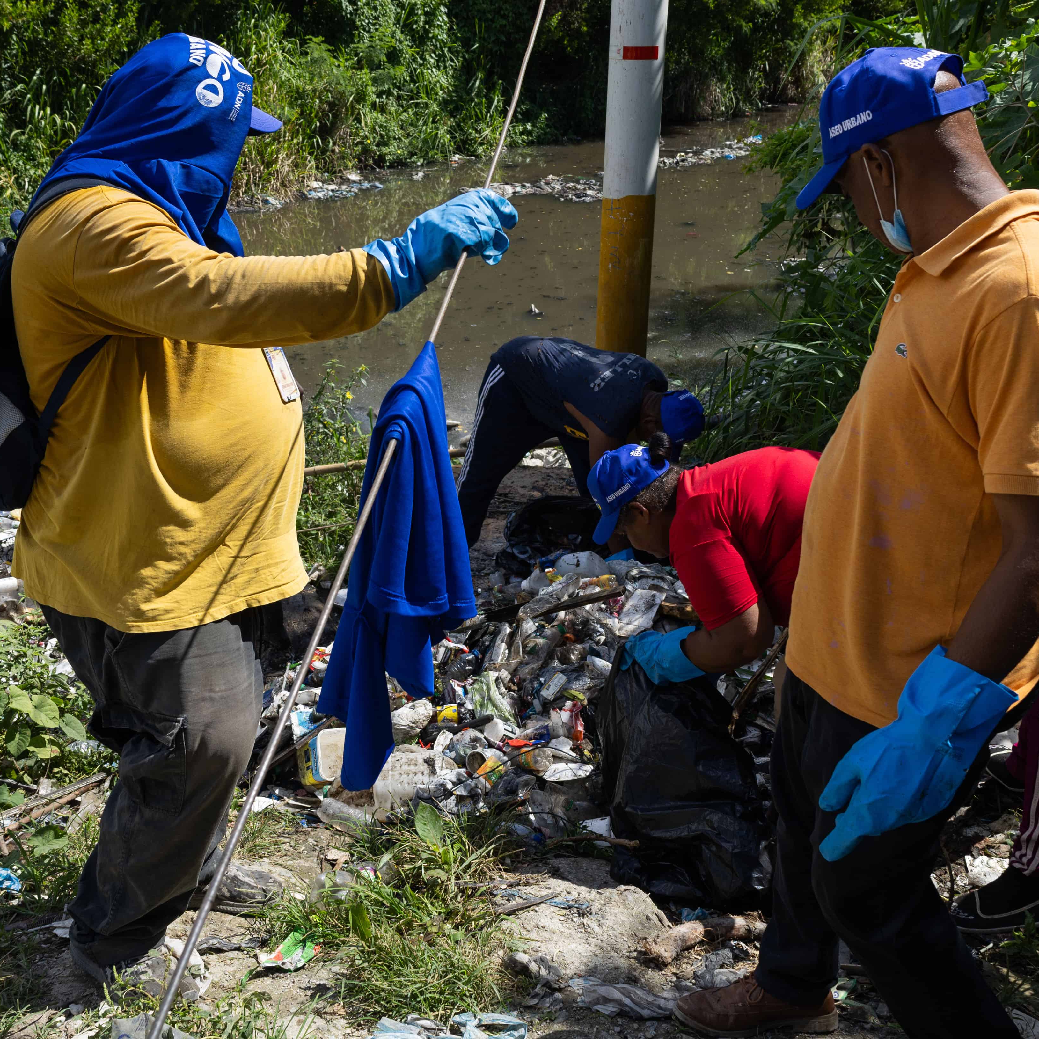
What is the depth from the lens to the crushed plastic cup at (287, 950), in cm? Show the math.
Opposite edges: (264, 968), (311, 940)
Actual span parallel to the image plane ≈ 11.9 cm
Span in the image = √((311 − 264)² + (968 − 940)²) = 55 px
Focal length ≈ 1190 px
Distance = focal length × actual span / span in the image = 1190 × 11.9 / 55 = 257.5 cm
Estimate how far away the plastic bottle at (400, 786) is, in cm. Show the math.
Opposite edges: (437, 751), (376, 813)
Actual span parallel to the image plane ≈ 23.3 cm
Span in the image = √((437 − 376)² + (813 − 751)²) = 87 px
Distance = focal length × actual span / span in the image = 1190 × 23.3 / 87 = 318.7 cm
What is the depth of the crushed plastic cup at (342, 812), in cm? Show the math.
Opposite edges: (319, 805), (375, 825)
Actual span parallel to the image plane ≈ 15.8 cm
Span in the image = √((375 − 319)² + (825 − 805)²) = 59 px
Distance = focal length × actual span / span in the image = 1190 × 15.8 / 59 = 318.7 cm
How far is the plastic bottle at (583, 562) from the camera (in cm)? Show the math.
Opposite edges: (554, 564), (606, 564)
Actual span parallel to the image plane ≈ 18.7 cm
Span in the image = 606 − 554 = 52 px
Distance = focal length × actual span / span in the image = 1190 × 18.7 / 52 = 427.9 cm
